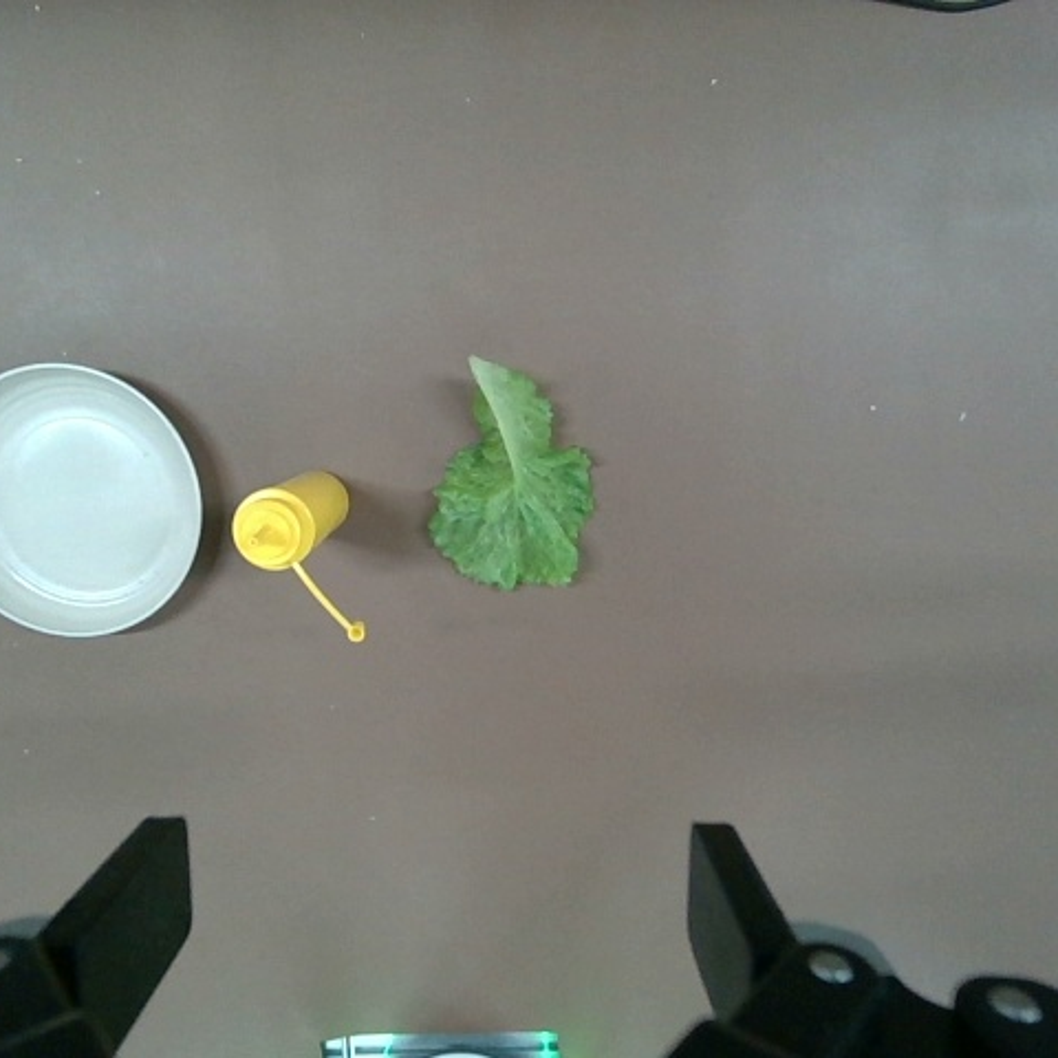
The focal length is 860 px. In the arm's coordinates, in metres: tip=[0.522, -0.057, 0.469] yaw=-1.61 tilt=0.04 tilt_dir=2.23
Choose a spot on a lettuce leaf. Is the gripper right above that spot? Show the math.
Lettuce leaf: at (514, 490)
Spot straight below the gripper: (503, 524)
Gap right in the image ≈ 0.009 m
Gap up in the image ≈ 0.025 m
Image right, in the arm's axes = (cos(yaw), sin(yaw)) = (cos(-1.61), sin(-1.61)) = (-0.039, -0.999)
Image up, in the arm's axes = (-sin(yaw), cos(yaw)) = (0.999, -0.039)
Move = gap right · image right + gap up · image up = 0.009 · (-0.039, -0.999) + 0.025 · (0.999, -0.039) = (0.025, -0.010) m
New position = tip + move = (0.522, -0.057) + (0.025, -0.010) = (0.547, -0.067) m
Distance to move = √(0.025² + (-0.010)²) = 0.027 m
Lined up (within 0.02 m)? 0.027 ≥ 0.02, so no
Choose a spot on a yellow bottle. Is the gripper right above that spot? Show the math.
Yellow bottle: at (289, 523)
Spot straight below the gripper: (503, 524)
Gap right in the image ≈ -0.118 m
Gap up in the image ≈ 0.019 m
Image right, in the arm's axes = (cos(yaw), sin(yaw)) = (cos(-1.61), sin(-1.61)) = (-0.039, -0.999)
Image up, in the arm's axes = (-sin(yaw), cos(yaw)) = (0.999, -0.039)
Move = gap right · image right + gap up · image up = -0.118 · (-0.039, -0.999) + 0.019 · (0.999, -0.039) = (0.024, 0.117) m
New position = tip + move = (0.522, -0.057) + (0.024, 0.117) = (0.546, 0.060) m
Distance to move = √(0.024² + 0.117²) = 0.119 m
Lined up (within 0.02 m)? 0.119 ≥ 0.02, so no
